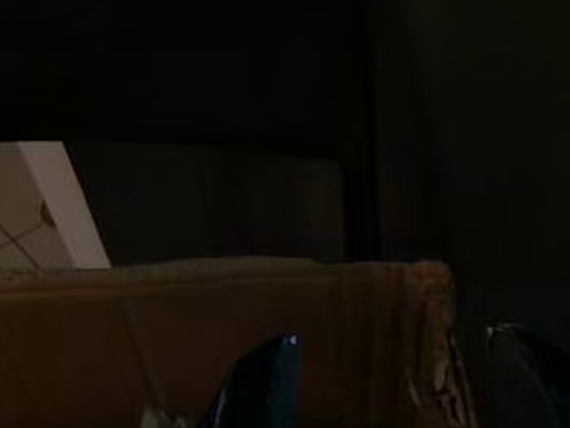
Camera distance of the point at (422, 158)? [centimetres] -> It's about 47.8 centimetres away.
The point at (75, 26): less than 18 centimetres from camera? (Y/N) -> N
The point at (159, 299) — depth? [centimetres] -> I'd say 34.7 centimetres.
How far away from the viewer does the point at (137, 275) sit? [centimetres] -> Its depth is about 34.6 centimetres.
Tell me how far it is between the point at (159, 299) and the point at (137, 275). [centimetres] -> Straight line: 1.5 centimetres.
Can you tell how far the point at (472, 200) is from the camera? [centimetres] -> 49.3 centimetres from the camera.
